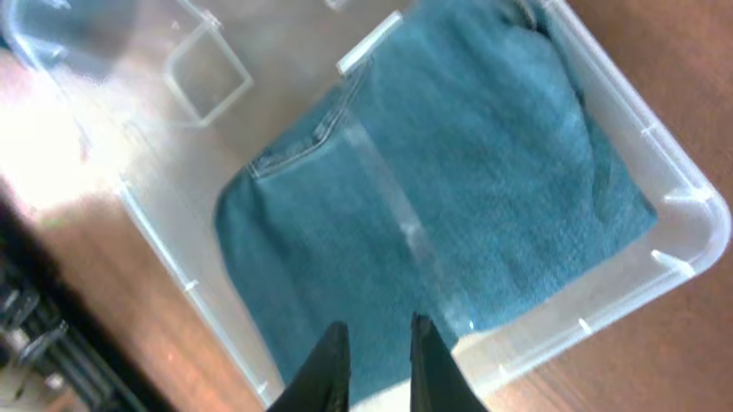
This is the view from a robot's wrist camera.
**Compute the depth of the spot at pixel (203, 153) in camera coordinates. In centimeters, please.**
~38.2 centimeters

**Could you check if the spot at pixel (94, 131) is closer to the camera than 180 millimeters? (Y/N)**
N

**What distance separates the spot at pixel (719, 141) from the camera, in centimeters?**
~29.5 centimeters

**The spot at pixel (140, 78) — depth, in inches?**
~15.4 inches

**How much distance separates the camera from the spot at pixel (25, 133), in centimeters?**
~42.1 centimeters

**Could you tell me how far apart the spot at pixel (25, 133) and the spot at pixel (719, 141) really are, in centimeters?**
~68.4 centimeters

